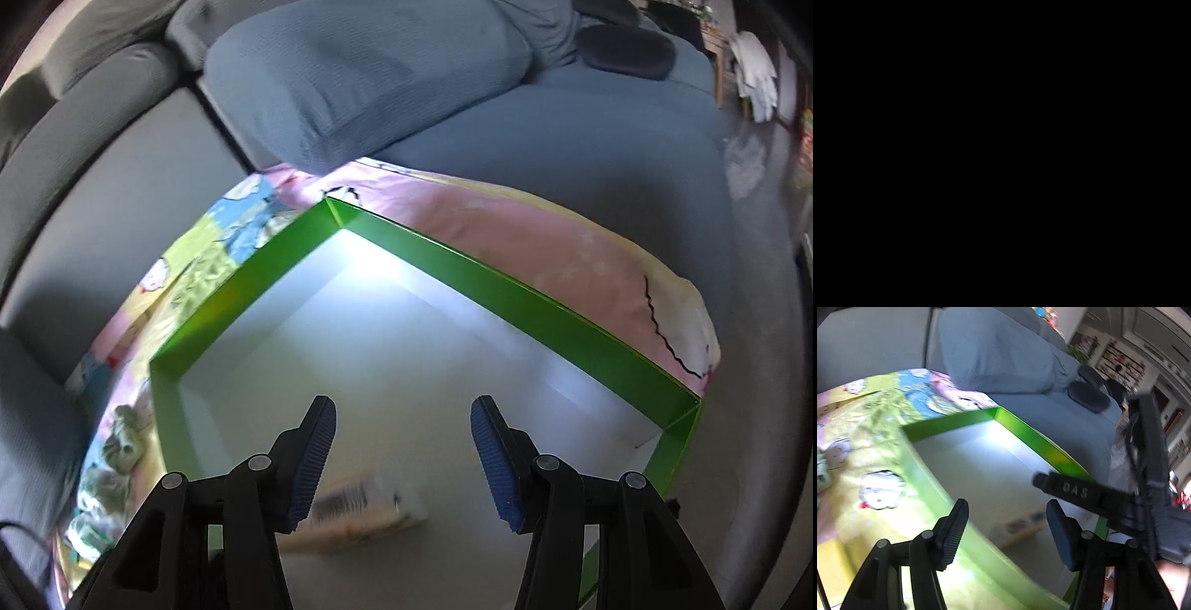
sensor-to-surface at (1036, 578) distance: 15.9 cm.
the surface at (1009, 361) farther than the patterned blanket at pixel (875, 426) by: 26.8 cm.
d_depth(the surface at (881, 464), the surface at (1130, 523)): 12.9 cm.
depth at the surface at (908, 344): 37.9 cm.
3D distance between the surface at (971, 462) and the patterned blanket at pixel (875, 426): 21.9 cm.
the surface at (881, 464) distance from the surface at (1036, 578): 26.6 cm.
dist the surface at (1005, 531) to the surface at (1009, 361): 55.0 cm.
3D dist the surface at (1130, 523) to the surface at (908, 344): 65.3 cm.
